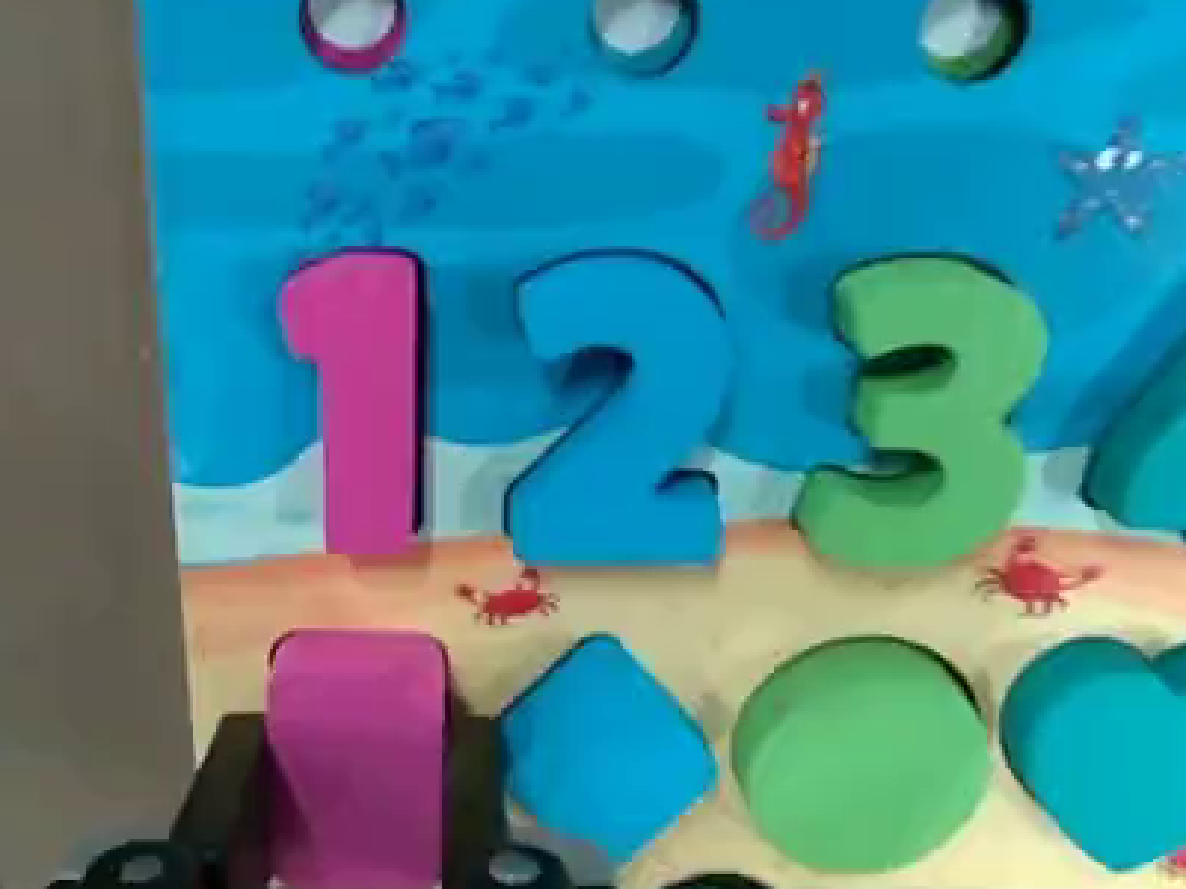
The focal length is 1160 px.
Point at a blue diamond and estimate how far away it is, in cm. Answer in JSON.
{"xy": [612, 745], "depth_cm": 14.8}
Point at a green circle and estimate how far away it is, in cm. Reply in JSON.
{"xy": [867, 739], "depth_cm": 14.8}
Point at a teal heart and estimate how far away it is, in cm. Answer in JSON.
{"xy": [1145, 745], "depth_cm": 14.7}
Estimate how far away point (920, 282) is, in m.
0.13
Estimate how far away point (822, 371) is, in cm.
13.7
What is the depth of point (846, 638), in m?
0.15
